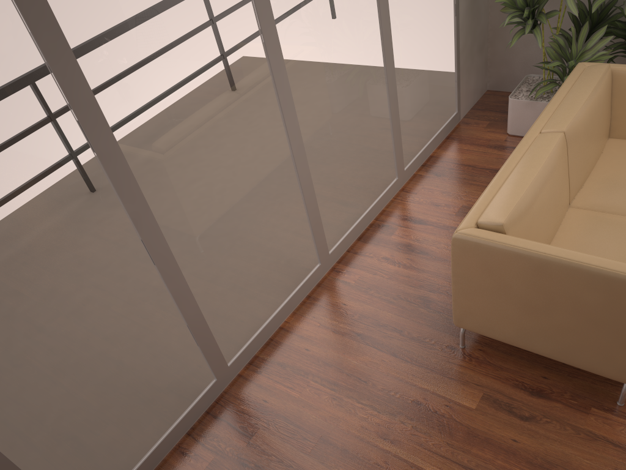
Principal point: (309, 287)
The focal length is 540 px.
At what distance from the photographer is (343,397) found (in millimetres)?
2864

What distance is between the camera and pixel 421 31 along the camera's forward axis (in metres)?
3.67

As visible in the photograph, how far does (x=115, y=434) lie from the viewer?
2.49 metres

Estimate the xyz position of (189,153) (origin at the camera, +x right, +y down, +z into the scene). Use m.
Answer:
(-0.53, -0.59, 2.37)

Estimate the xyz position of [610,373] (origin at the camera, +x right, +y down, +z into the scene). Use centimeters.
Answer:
(135, 38, 241)

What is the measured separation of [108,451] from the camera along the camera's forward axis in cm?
249

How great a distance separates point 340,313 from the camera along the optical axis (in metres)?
3.30

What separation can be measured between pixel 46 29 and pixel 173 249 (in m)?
1.00

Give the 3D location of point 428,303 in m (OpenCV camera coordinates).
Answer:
(0.71, 0.09, 3.22)

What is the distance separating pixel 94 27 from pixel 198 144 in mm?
641

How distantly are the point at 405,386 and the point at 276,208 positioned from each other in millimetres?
1179

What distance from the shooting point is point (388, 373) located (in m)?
2.92

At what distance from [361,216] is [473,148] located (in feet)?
4.13

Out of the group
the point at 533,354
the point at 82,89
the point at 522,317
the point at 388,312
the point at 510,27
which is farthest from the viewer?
the point at 510,27

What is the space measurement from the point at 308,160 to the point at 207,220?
802 mm

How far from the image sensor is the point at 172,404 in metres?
2.75

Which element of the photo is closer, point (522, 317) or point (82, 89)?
point (82, 89)

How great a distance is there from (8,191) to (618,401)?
106 inches

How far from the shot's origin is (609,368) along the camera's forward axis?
2.40m

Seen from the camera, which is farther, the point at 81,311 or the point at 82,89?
the point at 81,311

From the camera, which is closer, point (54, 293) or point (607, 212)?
point (54, 293)

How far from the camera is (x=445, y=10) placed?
3.85 m

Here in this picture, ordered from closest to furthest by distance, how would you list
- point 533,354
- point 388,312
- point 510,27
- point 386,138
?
point 533,354
point 388,312
point 386,138
point 510,27
